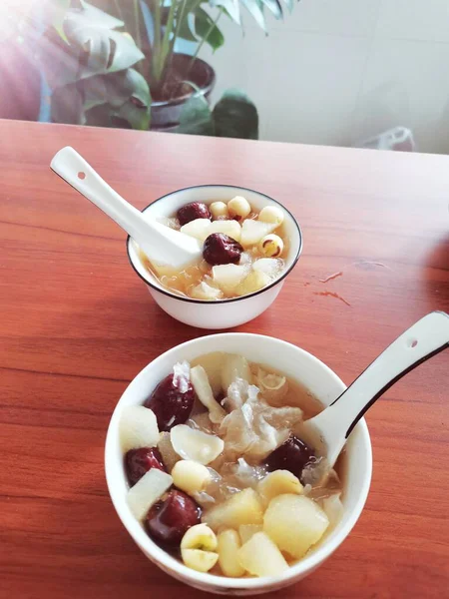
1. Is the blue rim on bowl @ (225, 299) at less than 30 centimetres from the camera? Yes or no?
no
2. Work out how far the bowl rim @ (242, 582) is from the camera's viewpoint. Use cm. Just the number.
35.4
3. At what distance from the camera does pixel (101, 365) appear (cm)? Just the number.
49.3
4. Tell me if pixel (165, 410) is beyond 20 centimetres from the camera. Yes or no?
yes
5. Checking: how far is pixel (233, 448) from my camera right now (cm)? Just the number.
41.0
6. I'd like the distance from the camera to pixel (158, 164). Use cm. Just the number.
65.8
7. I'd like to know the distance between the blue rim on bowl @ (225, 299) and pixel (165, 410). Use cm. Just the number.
8.7
